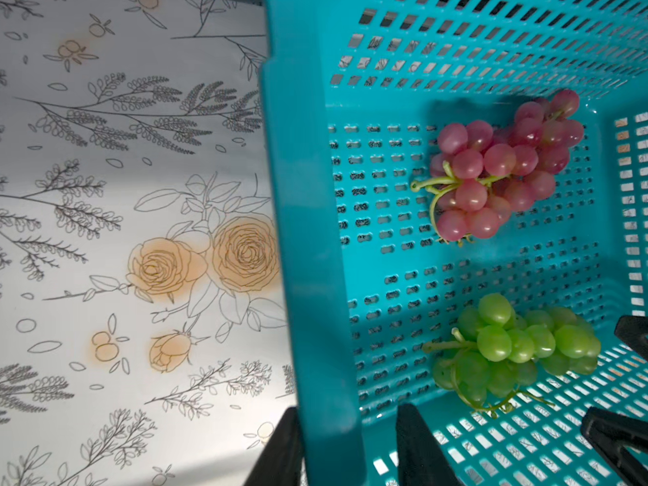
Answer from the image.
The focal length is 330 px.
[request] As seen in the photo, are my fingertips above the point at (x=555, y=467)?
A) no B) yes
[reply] B) yes
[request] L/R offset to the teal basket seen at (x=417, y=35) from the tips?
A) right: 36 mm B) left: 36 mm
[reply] A) right: 36 mm
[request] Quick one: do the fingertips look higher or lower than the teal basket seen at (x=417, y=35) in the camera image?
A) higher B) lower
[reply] B) lower
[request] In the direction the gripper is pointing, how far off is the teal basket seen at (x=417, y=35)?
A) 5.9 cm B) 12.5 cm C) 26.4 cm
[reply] B) 12.5 cm
